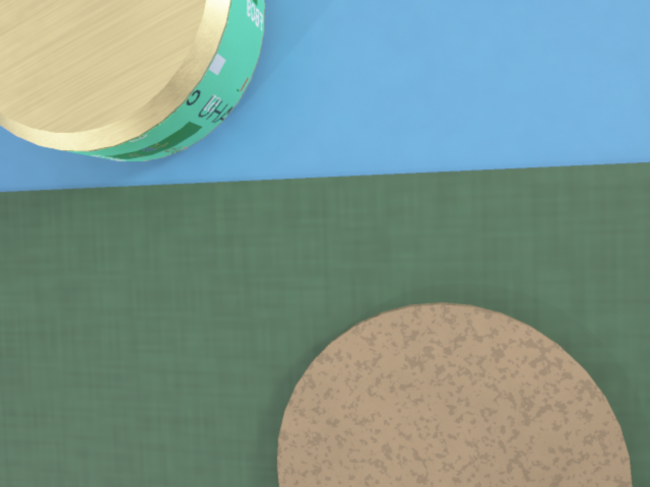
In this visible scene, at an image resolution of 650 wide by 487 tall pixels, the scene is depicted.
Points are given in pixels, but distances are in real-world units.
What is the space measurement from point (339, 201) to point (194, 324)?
2.38 inches

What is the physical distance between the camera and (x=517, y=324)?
14.5 cm

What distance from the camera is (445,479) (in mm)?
150

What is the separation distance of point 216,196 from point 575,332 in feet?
0.366

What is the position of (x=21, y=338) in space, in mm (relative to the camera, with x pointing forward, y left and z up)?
(179, 103, -32)

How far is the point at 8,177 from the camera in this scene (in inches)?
7.02

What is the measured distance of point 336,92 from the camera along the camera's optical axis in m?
0.156

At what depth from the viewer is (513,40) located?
14.6 centimetres

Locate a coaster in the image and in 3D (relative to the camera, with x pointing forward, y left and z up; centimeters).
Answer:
(448, 408), at (14.9, -3.5, -4.7)

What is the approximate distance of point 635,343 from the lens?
14.3cm

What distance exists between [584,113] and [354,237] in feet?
0.235

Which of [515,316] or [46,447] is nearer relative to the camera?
[515,316]

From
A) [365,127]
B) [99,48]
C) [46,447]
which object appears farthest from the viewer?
[46,447]

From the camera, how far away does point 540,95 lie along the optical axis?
0.145 metres

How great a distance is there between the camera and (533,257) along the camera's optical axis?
147mm

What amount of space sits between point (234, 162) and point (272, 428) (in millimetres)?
83

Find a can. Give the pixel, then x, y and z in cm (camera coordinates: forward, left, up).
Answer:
(125, 72), at (13.1, 4.9, 4.2)

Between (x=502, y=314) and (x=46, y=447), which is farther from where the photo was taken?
(x=46, y=447)

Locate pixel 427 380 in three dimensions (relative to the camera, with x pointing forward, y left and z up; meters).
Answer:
(0.150, -0.029, -0.039)
